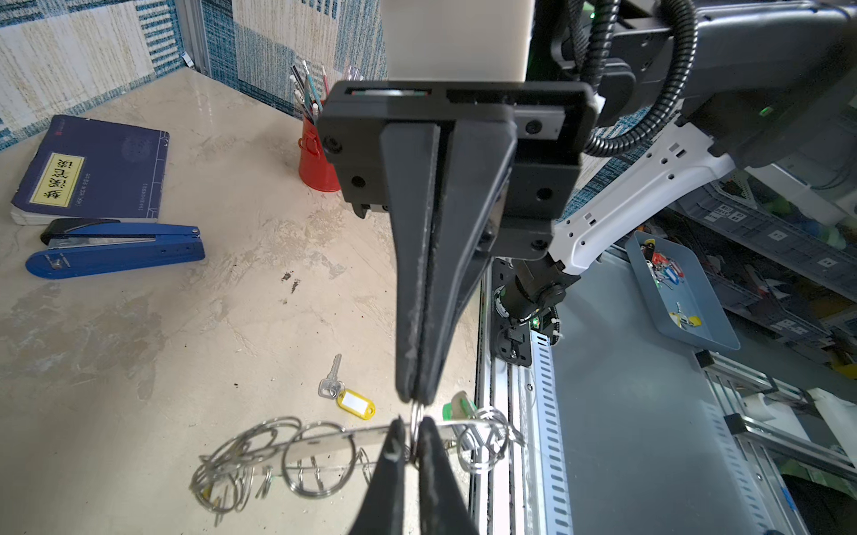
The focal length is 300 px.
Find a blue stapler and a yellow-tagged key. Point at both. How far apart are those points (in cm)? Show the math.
Blue stapler: pixel (90, 246), depth ≈ 33.9 cm
Yellow-tagged key: pixel (352, 402), depth ≈ 36.7 cm
Offset across the image ≈ 34.0 cm
Depth offset = 36.7 − 33.9 = 2.8 cm
Total distance = √(offset across the image² + depth offset²) = √(34.0² + 2.8²) = 34.1 cm
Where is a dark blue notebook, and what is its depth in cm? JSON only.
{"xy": [93, 173], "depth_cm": 41.0}
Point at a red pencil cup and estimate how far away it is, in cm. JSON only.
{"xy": [317, 171], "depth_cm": 53.1}
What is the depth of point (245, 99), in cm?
63.7
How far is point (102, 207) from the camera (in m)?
0.388
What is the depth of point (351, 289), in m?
0.460
